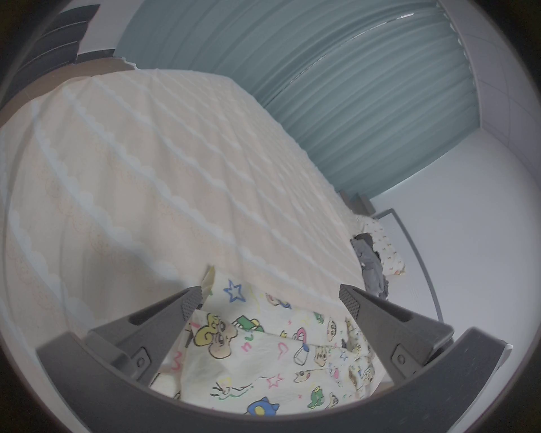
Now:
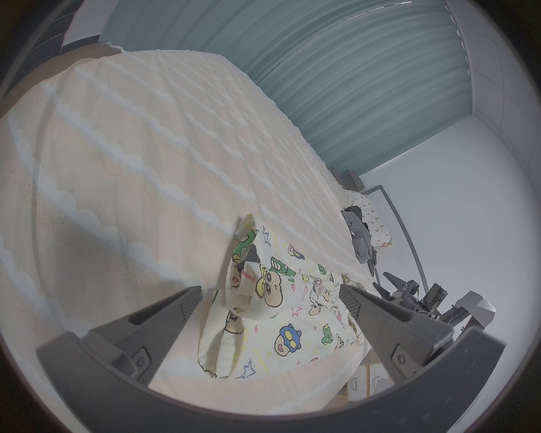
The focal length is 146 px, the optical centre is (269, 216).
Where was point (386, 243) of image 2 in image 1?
[399, 271]
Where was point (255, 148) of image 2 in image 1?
[247, 175]
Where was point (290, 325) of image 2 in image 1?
[264, 398]
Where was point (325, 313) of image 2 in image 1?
[316, 377]
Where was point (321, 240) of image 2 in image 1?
[323, 282]
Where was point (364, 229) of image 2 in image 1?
[375, 259]
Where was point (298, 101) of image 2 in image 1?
[306, 123]
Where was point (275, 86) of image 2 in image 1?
[283, 109]
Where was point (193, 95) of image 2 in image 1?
[180, 117]
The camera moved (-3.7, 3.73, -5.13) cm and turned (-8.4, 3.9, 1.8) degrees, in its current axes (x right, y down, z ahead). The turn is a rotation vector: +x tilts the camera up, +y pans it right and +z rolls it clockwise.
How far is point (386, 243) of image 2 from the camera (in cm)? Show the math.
Match in image 1: (399, 271)
Lens distortion: too large to triangulate
Depth ≈ 119.6 cm
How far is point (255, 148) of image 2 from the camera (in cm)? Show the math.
Match in image 1: (247, 175)
Lens distortion: small
With the camera's turn undone = (247, 175) rotated by (8.4, -3.9, -1.8) degrees = (233, 151)
Disparity in x = 233 - 255 = -22 px
Pixels from centre = 233 - 269 = -36 px
Depth = (focal length × move right - pixels from centre × move ahead) / disparity = (146 × (-3.7) - (-36) × (-5.13)) / (-22) = (-540.2 - 184.68) / (-22) = -724.88 / (-22) = 32.9 cm
